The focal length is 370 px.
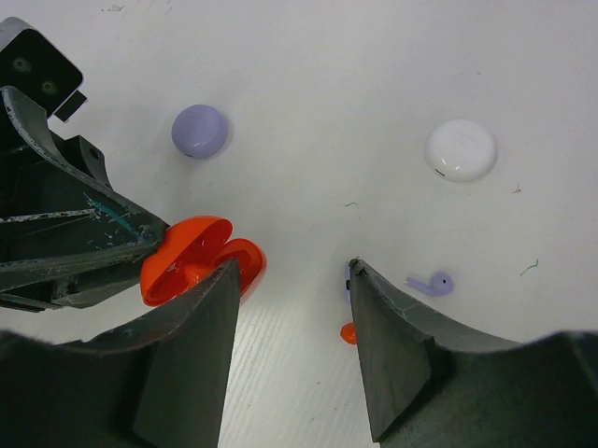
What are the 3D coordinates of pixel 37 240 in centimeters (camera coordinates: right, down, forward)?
(-11.1, 0.6, 15.4)

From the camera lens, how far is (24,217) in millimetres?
149

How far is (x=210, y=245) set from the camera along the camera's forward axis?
0.505 feet

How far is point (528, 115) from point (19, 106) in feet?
1.108

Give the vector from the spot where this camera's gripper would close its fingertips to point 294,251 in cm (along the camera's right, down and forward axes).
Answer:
(-0.1, 0.4, 14.0)

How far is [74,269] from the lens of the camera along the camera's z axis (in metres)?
0.146

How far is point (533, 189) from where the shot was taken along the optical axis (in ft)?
0.885

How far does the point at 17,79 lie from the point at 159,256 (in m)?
0.150

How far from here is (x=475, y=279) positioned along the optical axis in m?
0.260

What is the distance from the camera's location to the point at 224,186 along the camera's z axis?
317 mm

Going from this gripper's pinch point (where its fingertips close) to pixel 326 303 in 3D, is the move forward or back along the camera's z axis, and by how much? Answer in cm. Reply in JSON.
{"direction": "forward", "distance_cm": 12.4}

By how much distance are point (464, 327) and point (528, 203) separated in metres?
0.231

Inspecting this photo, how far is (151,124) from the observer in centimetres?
34.9

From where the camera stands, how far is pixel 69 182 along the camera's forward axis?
0.535 ft

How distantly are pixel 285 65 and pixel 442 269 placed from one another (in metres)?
0.229

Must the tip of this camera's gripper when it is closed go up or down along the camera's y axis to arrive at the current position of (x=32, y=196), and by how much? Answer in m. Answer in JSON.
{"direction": "up", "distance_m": 0.030}

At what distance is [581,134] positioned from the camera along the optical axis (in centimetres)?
27.5

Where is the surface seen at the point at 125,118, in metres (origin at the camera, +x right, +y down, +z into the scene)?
(-0.170, -0.106, 0.357)

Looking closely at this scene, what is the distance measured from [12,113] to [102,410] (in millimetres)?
176

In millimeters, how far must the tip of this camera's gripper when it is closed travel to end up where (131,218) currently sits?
70

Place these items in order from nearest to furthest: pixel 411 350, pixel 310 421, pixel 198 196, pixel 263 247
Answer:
pixel 411 350 < pixel 310 421 < pixel 263 247 < pixel 198 196

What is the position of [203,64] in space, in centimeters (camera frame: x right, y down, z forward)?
(-9.4, -15.8, 35.8)

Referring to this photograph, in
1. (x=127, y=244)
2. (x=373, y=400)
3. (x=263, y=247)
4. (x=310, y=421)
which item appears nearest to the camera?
(x=373, y=400)

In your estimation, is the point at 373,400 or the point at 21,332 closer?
the point at 373,400

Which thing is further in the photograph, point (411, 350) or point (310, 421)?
point (310, 421)

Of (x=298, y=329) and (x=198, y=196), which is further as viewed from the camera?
(x=198, y=196)

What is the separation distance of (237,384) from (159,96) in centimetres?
27.6
